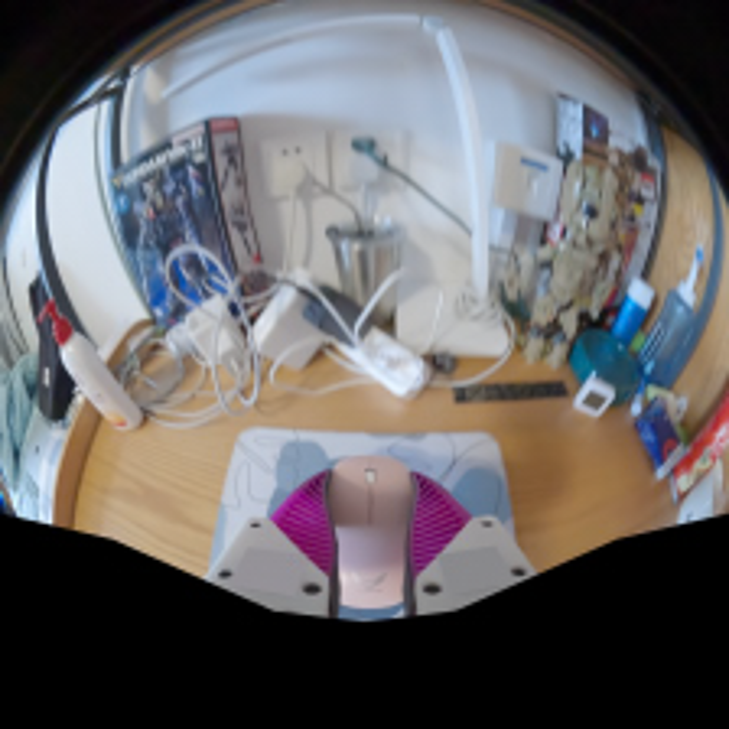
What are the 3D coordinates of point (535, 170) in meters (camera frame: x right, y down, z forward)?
(0.200, -0.227, 0.227)

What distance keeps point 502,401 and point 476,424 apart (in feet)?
0.151

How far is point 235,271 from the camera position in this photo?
12.96 inches

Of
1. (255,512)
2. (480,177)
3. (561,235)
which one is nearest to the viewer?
(255,512)

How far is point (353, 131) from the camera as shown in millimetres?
258

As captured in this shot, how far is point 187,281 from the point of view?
0.332 meters

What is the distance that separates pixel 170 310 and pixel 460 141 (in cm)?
48.2

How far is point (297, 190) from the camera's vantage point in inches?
12.32

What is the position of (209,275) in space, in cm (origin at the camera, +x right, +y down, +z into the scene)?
(-20.7, -11.8, 32.6)

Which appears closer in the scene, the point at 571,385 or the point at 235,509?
the point at 235,509

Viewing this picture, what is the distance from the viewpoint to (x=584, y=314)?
1.110ft

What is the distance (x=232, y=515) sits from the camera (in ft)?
0.689

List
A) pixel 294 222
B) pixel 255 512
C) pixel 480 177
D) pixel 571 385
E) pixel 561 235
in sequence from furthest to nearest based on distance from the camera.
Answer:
1. pixel 294 222
2. pixel 571 385
3. pixel 561 235
4. pixel 480 177
5. pixel 255 512

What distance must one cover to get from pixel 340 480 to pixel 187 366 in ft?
1.050

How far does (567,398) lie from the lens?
0.927 feet

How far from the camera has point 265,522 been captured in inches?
3.73

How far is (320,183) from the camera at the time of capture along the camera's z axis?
30.8cm

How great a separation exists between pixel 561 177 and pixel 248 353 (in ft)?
1.451

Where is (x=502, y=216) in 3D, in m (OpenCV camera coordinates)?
(0.185, -0.198, 0.313)

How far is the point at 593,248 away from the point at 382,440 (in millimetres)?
298

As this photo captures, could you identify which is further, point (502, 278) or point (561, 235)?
point (502, 278)

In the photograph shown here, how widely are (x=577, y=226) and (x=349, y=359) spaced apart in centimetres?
29.9

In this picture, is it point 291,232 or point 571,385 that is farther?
point 291,232
